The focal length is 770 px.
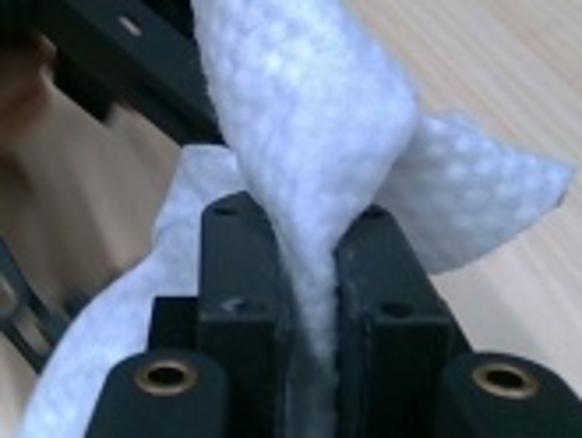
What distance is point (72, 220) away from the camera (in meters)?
0.211

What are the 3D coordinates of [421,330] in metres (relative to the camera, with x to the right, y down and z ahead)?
(0.012, 0.011, 0.075)

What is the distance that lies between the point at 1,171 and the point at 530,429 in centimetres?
19.2

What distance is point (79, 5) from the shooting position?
0.435ft

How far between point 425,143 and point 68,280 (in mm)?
126

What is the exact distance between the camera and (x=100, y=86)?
0.163m

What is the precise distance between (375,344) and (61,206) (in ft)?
0.518

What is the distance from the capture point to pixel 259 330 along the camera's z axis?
74 mm

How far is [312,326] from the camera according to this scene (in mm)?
91

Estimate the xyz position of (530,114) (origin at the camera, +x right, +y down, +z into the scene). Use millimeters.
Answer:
(71, -31, 237)

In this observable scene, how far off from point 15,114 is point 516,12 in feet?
0.571

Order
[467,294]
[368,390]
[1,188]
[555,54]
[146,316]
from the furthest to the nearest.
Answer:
1. [555,54]
2. [1,188]
3. [467,294]
4. [146,316]
5. [368,390]

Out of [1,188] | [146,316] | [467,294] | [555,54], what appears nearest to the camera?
[146,316]

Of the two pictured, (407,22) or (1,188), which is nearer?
(1,188)

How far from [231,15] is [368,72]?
2.1cm

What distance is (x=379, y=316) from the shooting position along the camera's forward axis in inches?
2.96

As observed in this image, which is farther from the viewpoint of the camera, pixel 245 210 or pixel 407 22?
pixel 407 22

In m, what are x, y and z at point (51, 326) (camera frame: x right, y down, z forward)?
(-0.040, 0.018, 0.123)

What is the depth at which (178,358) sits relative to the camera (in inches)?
2.79

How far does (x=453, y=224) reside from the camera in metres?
0.109

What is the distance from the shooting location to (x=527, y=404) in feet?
0.222

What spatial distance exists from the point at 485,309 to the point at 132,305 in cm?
11.9

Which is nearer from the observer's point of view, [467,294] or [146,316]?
[146,316]
